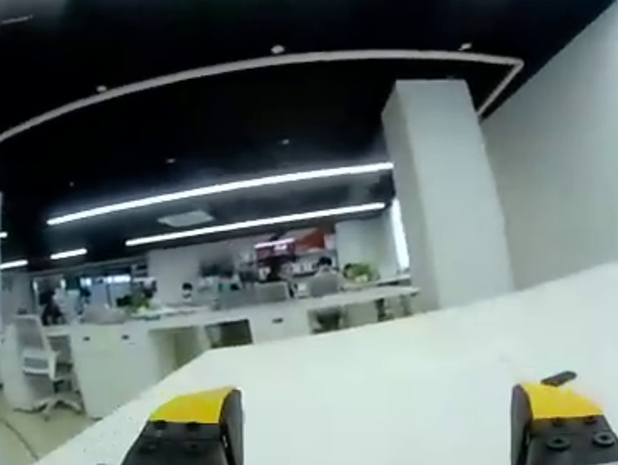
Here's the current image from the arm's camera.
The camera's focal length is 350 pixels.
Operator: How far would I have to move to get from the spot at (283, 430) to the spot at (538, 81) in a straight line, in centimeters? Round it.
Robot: 302 centimeters
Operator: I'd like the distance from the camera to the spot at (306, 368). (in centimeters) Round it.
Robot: 63 centimeters
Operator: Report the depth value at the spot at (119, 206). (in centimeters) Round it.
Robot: 405 centimeters
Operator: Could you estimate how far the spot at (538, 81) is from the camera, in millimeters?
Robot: 2245 millimeters
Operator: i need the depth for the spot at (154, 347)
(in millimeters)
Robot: 2130 millimeters
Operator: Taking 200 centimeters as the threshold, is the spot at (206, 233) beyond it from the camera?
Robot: yes
